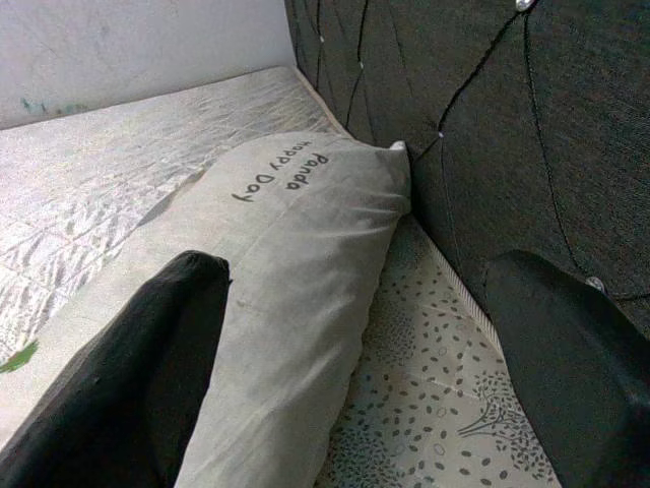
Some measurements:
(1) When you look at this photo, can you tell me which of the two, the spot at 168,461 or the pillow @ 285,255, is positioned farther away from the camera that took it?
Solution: the pillow @ 285,255
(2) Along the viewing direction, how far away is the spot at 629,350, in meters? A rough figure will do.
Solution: 0.06 m
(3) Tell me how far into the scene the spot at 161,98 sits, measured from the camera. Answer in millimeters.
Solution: 1228 mm
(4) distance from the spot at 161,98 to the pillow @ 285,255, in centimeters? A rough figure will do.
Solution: 105 cm
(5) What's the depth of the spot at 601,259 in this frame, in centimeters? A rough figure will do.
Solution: 29 cm
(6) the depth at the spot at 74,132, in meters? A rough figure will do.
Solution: 1.12 m
